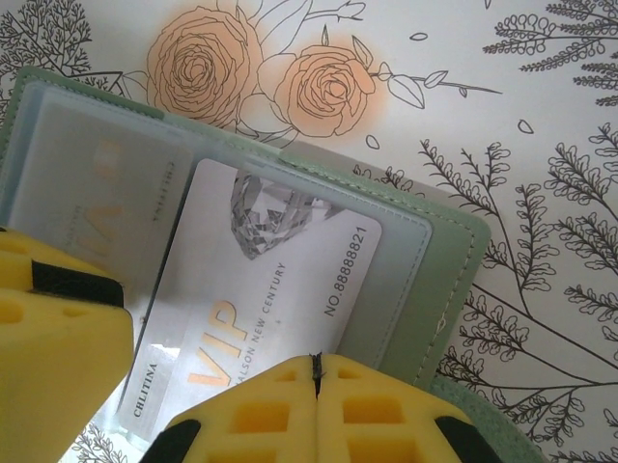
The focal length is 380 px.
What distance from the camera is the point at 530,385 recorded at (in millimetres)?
93

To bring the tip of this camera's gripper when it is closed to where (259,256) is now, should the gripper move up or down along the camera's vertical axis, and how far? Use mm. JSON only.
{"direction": "up", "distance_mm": 29}

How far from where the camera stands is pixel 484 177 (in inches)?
3.75

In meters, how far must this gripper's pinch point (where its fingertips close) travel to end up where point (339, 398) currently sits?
0.025

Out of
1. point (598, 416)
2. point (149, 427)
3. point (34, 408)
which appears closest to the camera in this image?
point (34, 408)

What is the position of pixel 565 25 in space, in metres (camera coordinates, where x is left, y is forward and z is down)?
(-0.061, 0.090, -0.050)

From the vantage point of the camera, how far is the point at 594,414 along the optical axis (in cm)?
8.9

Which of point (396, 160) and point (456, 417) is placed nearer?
point (456, 417)

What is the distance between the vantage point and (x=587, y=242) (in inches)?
3.52

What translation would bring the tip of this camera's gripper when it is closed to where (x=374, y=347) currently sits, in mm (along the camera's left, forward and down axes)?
(-15, 4, -6)

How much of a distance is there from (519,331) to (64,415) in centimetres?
10.1

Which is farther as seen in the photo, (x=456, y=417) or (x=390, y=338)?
(x=390, y=338)

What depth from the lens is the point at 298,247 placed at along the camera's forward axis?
3.92 inches

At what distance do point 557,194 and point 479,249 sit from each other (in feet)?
0.074

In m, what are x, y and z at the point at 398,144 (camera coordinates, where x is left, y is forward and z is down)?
(-0.023, 0.101, -0.023)

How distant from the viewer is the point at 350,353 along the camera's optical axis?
9.8 cm

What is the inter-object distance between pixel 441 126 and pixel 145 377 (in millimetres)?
112

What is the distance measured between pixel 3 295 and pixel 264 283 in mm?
56

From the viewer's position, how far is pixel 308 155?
0.107 m

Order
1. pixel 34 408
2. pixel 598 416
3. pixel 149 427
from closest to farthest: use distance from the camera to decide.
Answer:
pixel 34 408, pixel 598 416, pixel 149 427

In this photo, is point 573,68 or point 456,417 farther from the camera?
point 573,68

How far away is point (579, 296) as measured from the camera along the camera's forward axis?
9.0 centimetres

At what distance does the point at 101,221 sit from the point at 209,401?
7.1 centimetres

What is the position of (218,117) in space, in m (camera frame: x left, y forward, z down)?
(0.028, 0.115, -0.035)

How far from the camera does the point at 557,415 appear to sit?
0.300 ft

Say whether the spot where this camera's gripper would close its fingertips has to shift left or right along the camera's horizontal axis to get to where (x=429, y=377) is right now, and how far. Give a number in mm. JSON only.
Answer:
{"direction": "right", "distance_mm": 29}

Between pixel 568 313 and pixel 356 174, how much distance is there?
2.47 inches
